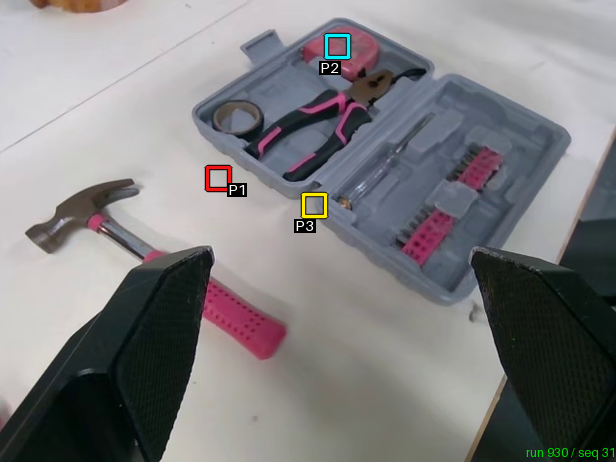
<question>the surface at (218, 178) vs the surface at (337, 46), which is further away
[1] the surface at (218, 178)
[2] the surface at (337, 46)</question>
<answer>2</answer>
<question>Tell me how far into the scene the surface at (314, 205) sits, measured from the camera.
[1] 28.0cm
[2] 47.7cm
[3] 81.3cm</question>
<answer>1</answer>
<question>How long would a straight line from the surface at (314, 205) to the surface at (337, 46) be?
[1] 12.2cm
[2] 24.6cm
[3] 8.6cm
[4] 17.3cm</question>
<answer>4</answer>
